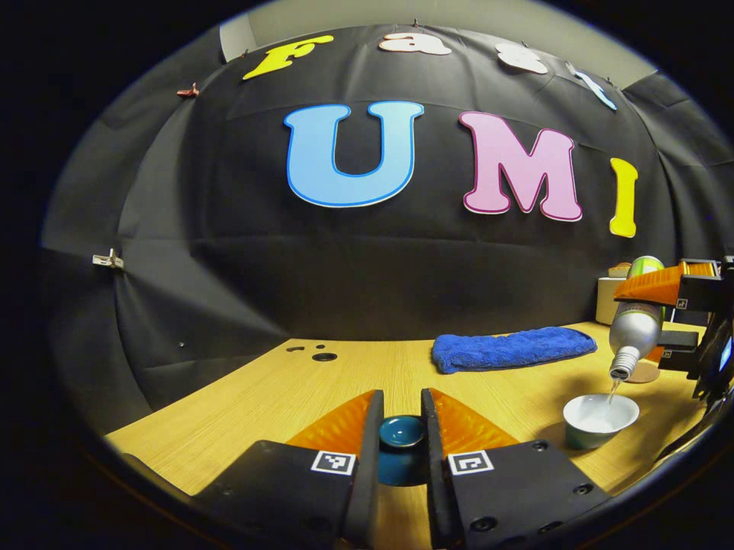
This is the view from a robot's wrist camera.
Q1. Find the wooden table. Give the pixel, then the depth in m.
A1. column 280, row 398, 0.298 m

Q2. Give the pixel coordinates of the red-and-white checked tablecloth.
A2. Not in the image.

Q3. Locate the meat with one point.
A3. Meat not visible.

